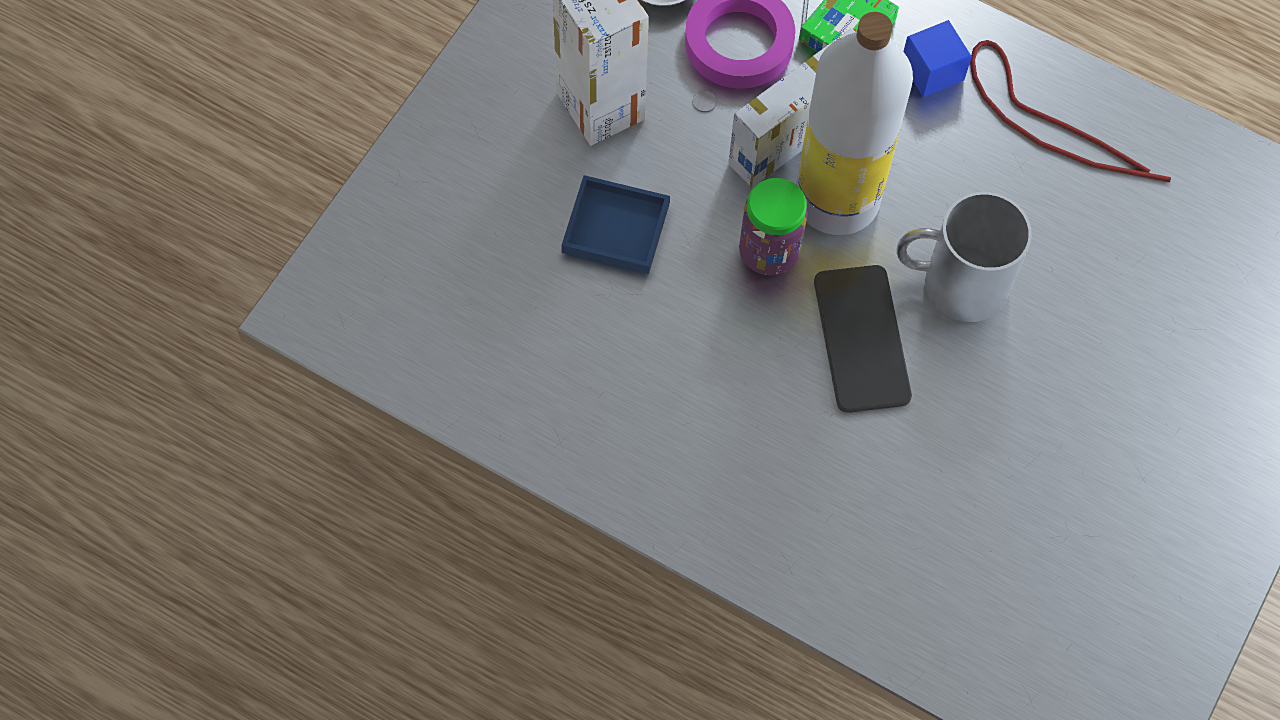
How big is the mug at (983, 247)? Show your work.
Actual size ≈ 12.5 cm
Endpoints: (927, 291), (1026, 215)
Size in pixels = √((1026 - 927)² + (291 - 215)²) = 125 px
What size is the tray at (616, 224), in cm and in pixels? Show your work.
Actual size ≈ 9.2 cm
Endpoints: (571, 213), (659, 235)
Size in pixels = √((659 - 571)² + (235 - 213)²) = 91 px
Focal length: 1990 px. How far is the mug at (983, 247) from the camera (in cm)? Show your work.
Depth = focal length × actual size / size in pixels = 1990 × 12.5 / 125 = 199.0 cm
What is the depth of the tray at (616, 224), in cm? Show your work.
Depth = focal length × actual size / size in pixels = 1990 × 9.2 / 91 = 201.2 cm
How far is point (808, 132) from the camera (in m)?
1.90
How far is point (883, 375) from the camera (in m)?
1.94
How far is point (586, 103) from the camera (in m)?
1.99
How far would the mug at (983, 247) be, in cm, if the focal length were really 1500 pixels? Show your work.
Depth = focal length × actual size / size in pixels = 1500 × 12.5 / 125 = 150.0 cm
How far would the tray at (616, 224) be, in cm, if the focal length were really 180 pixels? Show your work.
Depth = focal length × actual size / size in pixels = 180 × 9.2 / 91 = 18.2 cm
